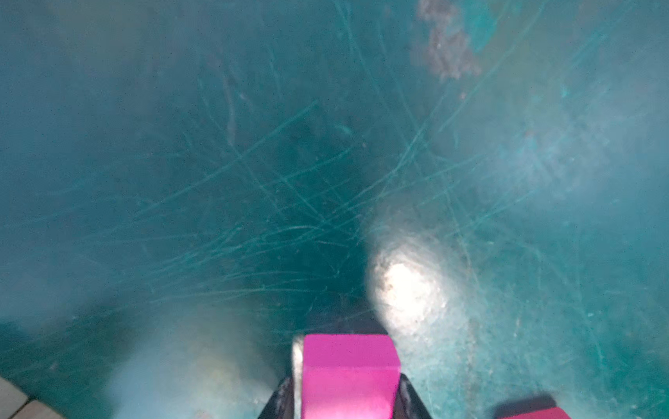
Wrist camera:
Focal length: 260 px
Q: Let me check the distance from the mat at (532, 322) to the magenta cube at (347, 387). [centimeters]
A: 6.9
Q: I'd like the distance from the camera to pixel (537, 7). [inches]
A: 2.6
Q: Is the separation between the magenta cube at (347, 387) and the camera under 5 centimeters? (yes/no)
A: no
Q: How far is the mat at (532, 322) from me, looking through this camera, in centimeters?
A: 8.9
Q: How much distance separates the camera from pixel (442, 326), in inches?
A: 3.4
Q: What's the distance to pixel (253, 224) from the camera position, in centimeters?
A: 7.5
